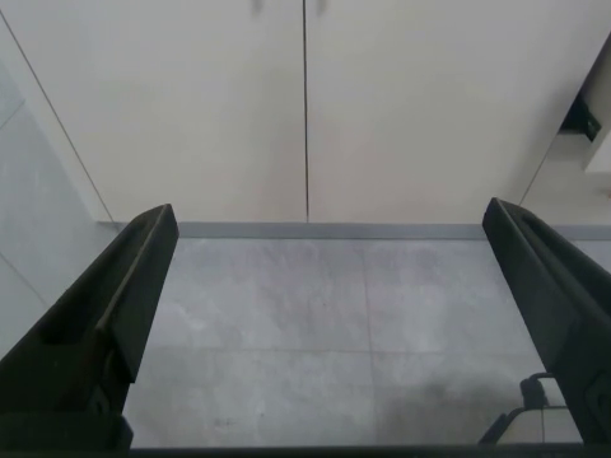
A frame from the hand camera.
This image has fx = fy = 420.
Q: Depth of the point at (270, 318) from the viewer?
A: Looks like 88.5 cm.
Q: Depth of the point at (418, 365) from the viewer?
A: Looks like 81.4 cm.
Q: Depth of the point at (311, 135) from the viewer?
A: Looks like 72.6 cm.
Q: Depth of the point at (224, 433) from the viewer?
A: Looks like 73.9 cm.
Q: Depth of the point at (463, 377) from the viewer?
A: Looks like 79.7 cm.
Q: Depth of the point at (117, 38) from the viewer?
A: Looks like 59.7 cm.
